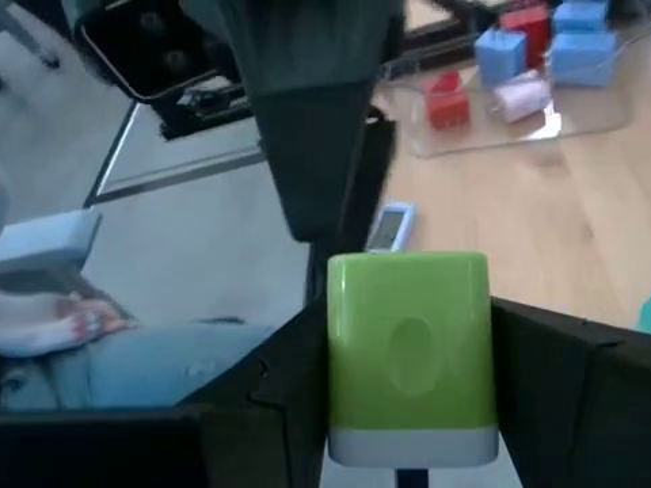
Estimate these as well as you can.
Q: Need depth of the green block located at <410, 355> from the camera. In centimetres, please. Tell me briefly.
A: About 7.9 centimetres.
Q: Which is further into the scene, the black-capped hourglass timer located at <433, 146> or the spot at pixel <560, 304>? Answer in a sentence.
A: I can't answer that: there isn't a black-capped hourglass timer in the photo.
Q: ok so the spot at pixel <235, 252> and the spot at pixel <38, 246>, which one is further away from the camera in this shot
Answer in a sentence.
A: That's the spot at pixel <235, 252>.
